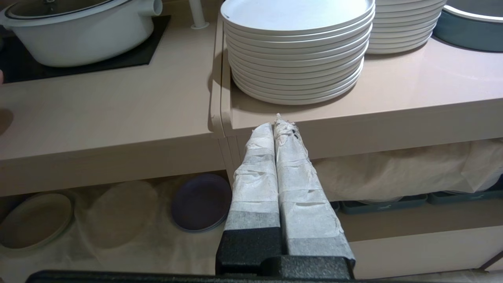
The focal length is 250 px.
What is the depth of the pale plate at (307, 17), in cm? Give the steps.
Physical size ≈ 19.7 cm
Edges: (223, 17), (363, 17)
Size in pixels = 363 - 223 = 140 px
Depth = focal length × physical size / size in pixels = 250 × 19.7 / 140 = 35.2 cm
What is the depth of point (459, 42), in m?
0.481
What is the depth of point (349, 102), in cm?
40.2
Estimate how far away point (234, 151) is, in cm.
42.0
